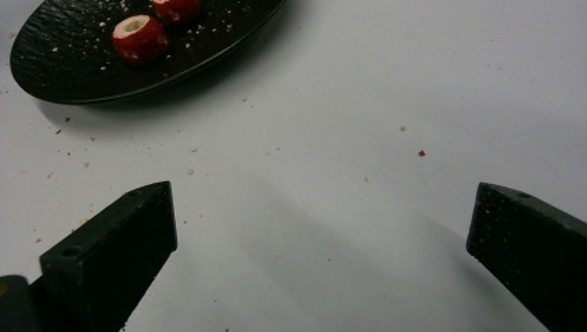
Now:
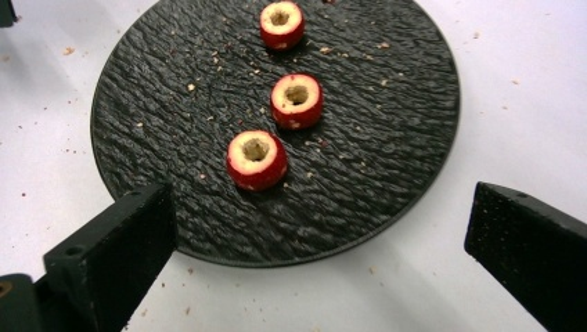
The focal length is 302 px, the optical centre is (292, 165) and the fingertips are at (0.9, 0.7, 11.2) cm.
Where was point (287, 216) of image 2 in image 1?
[166, 70]
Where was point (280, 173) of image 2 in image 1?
[157, 40]
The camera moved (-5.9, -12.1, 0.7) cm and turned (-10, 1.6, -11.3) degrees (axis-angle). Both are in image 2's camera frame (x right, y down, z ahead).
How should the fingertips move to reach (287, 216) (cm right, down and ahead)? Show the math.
Match in image 1: (166, 70)
Lens distortion: small
With the camera's turn undone = (166, 70) rotated by (10, -1.6, 11.3) degrees = (174, -20)
Shift in y = -20 - 216 = -236 px
Pixels from centre = -20 - 165 = -185 px
Depth = (focal length * move down - pixels from centre * move ahead) / shift = (302 * (-12.1) - (-185) * 0.7) / (-236) = (-3654.2 - (-129.5)) / (-236) = -3524.7 / (-236) = 14.9 cm
Right of the camera = (x - centre x) * depth / focal length = (287 - 292) * 14.9 / 302 = -0.2 cm
Down from the camera = (y - centre y) * depth / focal length = (216 - 165) * 14.9 / 302 = 2.5 cm
Offset = (right, down, depth) - fingertips = (-0.2, 2.5, 14.9) - (0.9, 0.7, 11.2) = (-1.1, 1.8, 3.7) cm
Between the fingers? no
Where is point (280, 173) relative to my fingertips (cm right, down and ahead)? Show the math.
Match in image 1: (157, 40)
Lens distortion: small
With the camera's turn undone = (157, 40) rotated by (10, -1.6, 11.3) degrees = (168, -58)
Shift in y = -58 - 173 = -231 px
Pixels from centre = -58 - 165 = -223 px
Depth = (focal length * move down - pixels from centre * move ahead) / shift = (302 * (-12.1) - (-223) * 0.7) / (-231) = (-3654.2 - (-156.1)) / (-231) = -3498.1 / (-231) = 15.1 cm
Right of the camera = (x - centre x) * depth / focal length = (280 - 292) * 15.1 / 302 = -0.6 cm
Down from the camera = (y - centre y) * depth / focal length = (173 - 165) * 15.1 / 302 = 0.4 cm
Offset = (right, down, depth) - fingertips = (-0.6, 0.4, 15.1) - (0.9, 0.7, 11.2) = (-1.5, -0.3, 3.9) cm
Between the fingers? no
